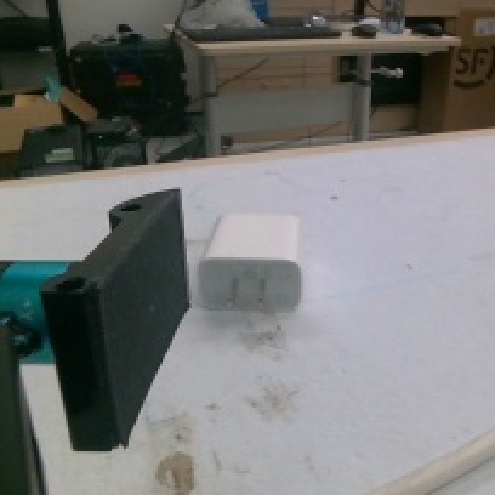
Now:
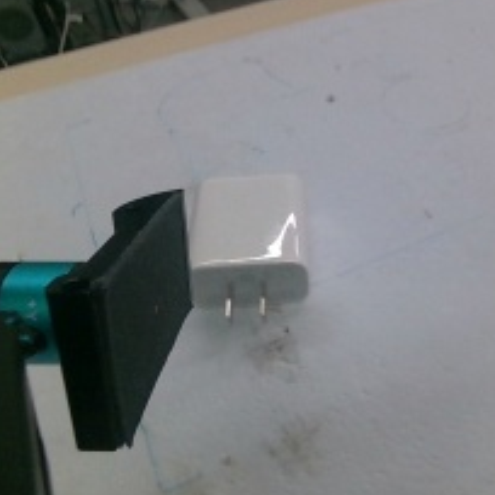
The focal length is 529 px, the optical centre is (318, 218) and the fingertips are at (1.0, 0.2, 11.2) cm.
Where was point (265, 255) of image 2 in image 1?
[267, 255]
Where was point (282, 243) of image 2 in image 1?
[283, 250]
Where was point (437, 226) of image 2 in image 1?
[417, 274]
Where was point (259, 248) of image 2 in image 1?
[262, 252]
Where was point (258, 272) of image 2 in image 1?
[260, 270]
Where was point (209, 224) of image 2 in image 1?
[221, 242]
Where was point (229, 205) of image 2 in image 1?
[238, 231]
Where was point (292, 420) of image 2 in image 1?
[275, 384]
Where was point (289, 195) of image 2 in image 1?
[291, 227]
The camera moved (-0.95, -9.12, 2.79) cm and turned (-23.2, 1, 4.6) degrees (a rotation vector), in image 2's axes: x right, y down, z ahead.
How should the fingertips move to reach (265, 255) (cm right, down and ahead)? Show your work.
In image 1: (267, 255)
Lens distortion: small
Without the rotation = (267, 255) rotated by (23.2, -1, -4.6) degrees = (249, 39)
Parallax in y = 39 − 255 = -216 px
Pixels from centre = 39 − 218 = -179 px
Depth = (focal length × move down − pixels from centre × move ahead) / parallax = (529 × (-9.12) − (-179) × 2.79) / (-216) = (-4824.48 − (-499.41)) / (-216) = -4325.07 / (-216) = 20.0 cm
Right of the camera = (x − centre x) × depth / focal length = (265 − 318) × 20.0 / 529 = -2.0 cm
Down from the camera = (y − centre y) × depth / focal length = (255 − 218) × 20.0 / 529 = 1.4 cm
Offset = (right, down, depth) − fingertips = (-2.0, 1.4, 20.0) − (1.0, 0.2, 11.2) = (-3.0, 1.2, 8.8) cm
Would closing now pinch that exact spot? no
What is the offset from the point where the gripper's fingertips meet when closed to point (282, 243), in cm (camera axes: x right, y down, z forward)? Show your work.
In image 1: (283, 250)
Lens distortion: small
Without the rotation = (283, 250) rotated by (23.2, -1, -4.6) degrees = (265, 32)
Parallax in y = 32 − 243 = -211 px
Pixels from centre = 32 − 218 = -186 px
Depth = (focal length × move down − pixels from centre × move ahead) / parallax = (529 × (-9.12) − (-186) × 2.79) / (-211) = (-4824.48 − (-518.94)) / (-211) = -4305.54 / (-211) = 20.4 cm
Right of the camera = (x − centre x) × depth / focal length = (282 − 318) × 20.4 / 529 = -1.4 cm
Down from the camera = (y − centre y) × depth / focal length = (243 − 218) × 20.4 / 529 = 1.0 cm
Offset = (right, down, depth) − fingertips = (-1.4, 1.0, 20.4) − (1.0, 0.2, 11.2) = (-2.4, 0.8, 9.2) cm
Would closing now pinch that exact spot? no
